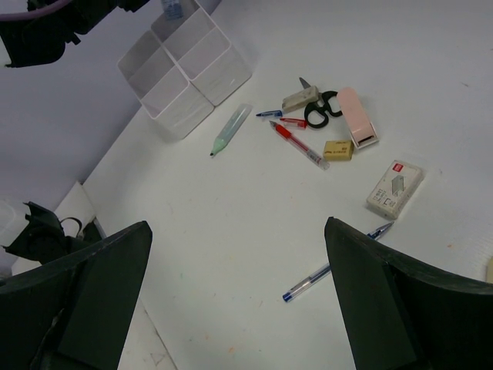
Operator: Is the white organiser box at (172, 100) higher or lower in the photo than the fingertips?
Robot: The white organiser box at (172, 100) is higher in the photo.
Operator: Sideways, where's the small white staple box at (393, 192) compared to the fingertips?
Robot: Something like 14.9 cm right.
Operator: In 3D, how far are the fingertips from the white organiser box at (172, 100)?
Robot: I'd put it at 42.9 cm.
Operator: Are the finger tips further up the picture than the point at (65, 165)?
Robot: No.
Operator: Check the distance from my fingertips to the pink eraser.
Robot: About 24.1 cm from the pink eraser.
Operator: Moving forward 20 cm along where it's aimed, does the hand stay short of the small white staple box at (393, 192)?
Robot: No
